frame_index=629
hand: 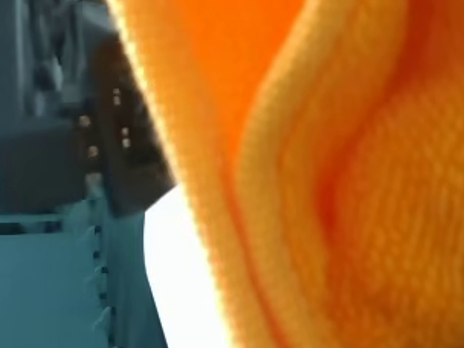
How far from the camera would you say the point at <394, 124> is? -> 4.1 in.
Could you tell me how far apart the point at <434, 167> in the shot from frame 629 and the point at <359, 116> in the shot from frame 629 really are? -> 0.4 in.
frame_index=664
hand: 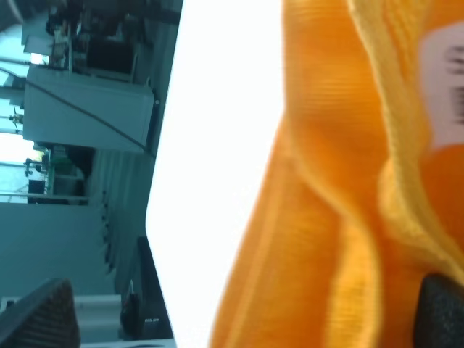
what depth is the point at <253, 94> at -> 11.9 in.
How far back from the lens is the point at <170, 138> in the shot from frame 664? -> 19.4 in.
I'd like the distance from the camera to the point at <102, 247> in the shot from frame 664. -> 147.2 in.
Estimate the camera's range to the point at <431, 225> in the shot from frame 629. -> 3.9 in.
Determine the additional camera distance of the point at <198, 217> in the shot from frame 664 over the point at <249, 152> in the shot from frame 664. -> 3.6 in.
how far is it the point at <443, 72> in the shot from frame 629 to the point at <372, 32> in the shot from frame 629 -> 0.4 in.
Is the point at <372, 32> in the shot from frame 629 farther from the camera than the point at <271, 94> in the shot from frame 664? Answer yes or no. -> No.
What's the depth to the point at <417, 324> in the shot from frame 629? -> 3.9 in.
